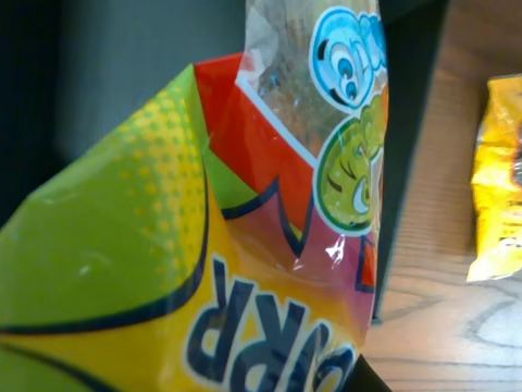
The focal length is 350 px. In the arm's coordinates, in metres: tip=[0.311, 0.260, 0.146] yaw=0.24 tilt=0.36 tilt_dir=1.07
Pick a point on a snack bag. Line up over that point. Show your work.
Snack bag: pixel (158, 251)
Spot straight below the gripper: (230, 208)
Error right in the picture ~ -0.027 m
Error up in the picture ~ 0.032 m (measured in the arm's xy plane; from this camera angle, the point appears below the landing spot)
Picture right, in the arm's axes = (cos(yaw), sin(yaw)) = (cos(0.24), sin(0.24)) = (0.971, 0.238)
Picture up, in the arm's axes = (-sin(yaw), cos(yaw)) = (-0.238, 0.971)
Move = error right * picture right + error up * picture up = -0.027 * (0.971, 0.238) + 0.032 * (-0.238, 0.971) = (-0.034, 0.025) m
Goal = tip + move = (0.311, 0.260) + (-0.034, 0.025) = (0.277, 0.285) m
Distance to move = sqrt((-0.034)**2 + 0.025**2) = 0.042 m
Lined up already (within 0.02 m)? 0.042 >= 0.02, so no
